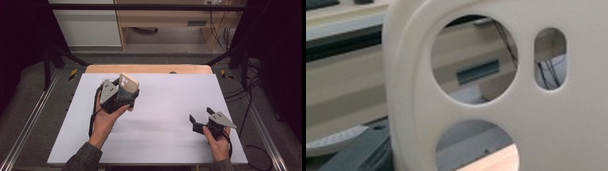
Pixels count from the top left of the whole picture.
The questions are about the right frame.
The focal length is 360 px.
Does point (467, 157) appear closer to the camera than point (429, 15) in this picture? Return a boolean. False
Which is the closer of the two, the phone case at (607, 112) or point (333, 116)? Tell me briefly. The phone case at (607, 112), by the look of it.
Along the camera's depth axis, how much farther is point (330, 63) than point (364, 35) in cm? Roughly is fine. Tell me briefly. Around 31 cm deeper.
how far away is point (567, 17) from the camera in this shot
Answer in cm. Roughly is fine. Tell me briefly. The camera is 7 cm from point (567, 17).
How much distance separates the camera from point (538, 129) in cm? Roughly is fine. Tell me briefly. 8 cm.
